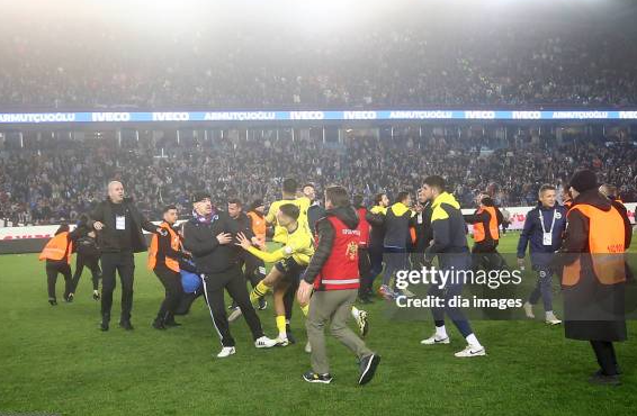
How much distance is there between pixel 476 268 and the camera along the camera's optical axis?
11.8 metres

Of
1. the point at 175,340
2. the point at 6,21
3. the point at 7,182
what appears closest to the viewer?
the point at 175,340

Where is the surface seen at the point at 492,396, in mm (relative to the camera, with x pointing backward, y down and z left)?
(-6079, 1744, -1608)

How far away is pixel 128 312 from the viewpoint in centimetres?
999

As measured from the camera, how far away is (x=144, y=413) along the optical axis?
587 cm

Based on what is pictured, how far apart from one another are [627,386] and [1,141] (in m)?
34.9

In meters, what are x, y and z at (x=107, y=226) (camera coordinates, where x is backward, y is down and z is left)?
(-9.55, 0.27, 3.05)

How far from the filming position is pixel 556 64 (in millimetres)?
47057

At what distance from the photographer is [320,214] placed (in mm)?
9961

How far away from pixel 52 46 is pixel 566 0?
3833 centimetres

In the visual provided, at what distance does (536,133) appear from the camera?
143 feet

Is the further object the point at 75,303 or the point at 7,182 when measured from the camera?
the point at 7,182

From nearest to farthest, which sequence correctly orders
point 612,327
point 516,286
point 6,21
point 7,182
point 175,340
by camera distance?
point 612,327 < point 175,340 < point 516,286 < point 7,182 < point 6,21

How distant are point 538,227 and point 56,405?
23.0 ft

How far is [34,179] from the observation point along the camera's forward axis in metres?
32.2

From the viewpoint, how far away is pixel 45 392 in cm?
662

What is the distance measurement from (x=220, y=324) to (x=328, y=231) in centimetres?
241

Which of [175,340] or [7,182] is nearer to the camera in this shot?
[175,340]

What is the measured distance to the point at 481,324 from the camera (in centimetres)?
955

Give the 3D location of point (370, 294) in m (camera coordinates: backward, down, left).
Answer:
(-12.75, 1.67, -1.01)

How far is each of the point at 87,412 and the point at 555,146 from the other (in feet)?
136

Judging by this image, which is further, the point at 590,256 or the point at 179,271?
the point at 179,271

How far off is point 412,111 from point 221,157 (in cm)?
1157
